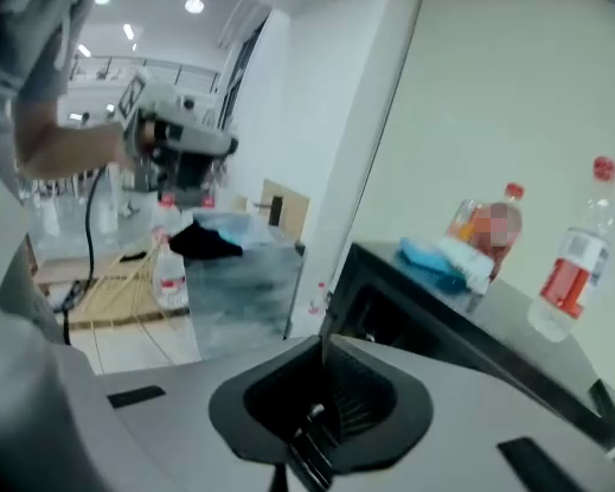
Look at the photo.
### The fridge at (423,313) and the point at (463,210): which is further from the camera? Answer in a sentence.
The point at (463,210) lies farther out.

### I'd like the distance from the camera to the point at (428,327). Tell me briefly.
Roughly 13.8 centimeters.

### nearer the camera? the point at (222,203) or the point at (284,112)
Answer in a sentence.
Pretty sure it's the point at (284,112).

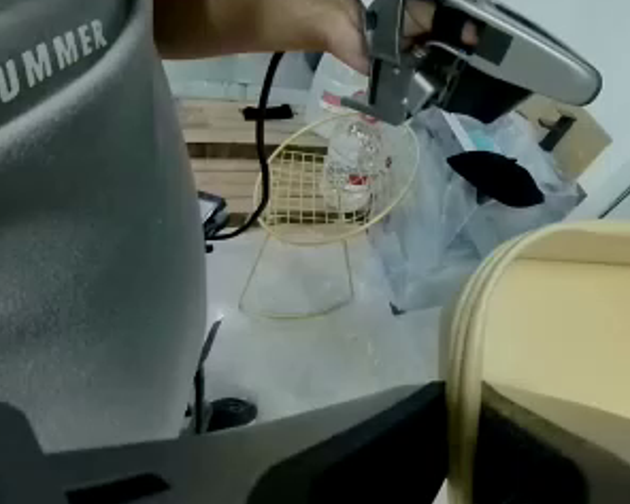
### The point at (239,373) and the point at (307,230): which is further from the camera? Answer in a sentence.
The point at (307,230) lies farther out.

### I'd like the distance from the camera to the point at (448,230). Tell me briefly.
Roughly 94.6 centimeters.

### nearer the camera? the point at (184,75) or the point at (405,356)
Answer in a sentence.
Pretty sure it's the point at (405,356).

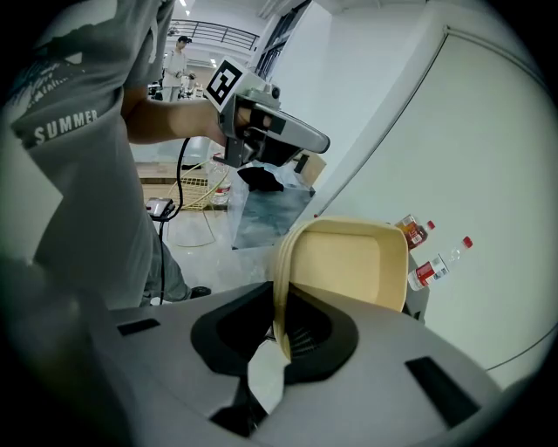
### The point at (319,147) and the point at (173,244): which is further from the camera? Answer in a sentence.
The point at (173,244) lies farther out.

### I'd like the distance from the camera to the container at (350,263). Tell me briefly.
Roughly 14.5 centimeters.

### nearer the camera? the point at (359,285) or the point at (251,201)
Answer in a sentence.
Pretty sure it's the point at (359,285).

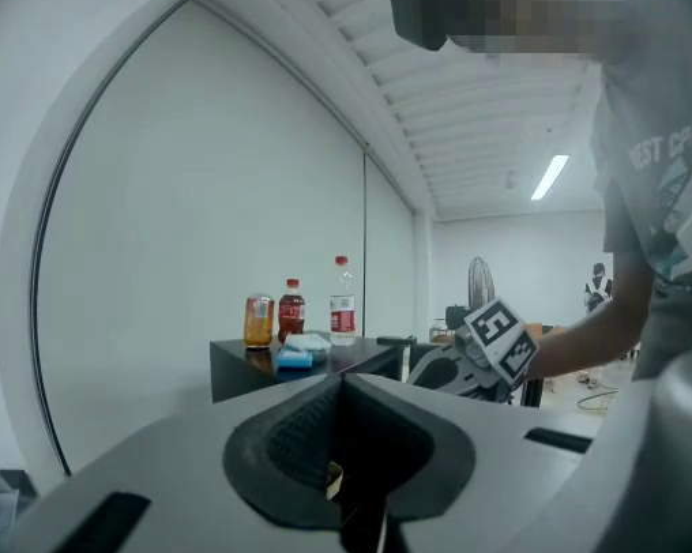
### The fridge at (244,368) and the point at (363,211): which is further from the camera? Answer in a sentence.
The point at (363,211) lies farther out.

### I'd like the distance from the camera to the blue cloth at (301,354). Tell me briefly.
Roughly 34.2 centimeters.

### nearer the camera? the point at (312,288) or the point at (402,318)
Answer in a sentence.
Pretty sure it's the point at (312,288).

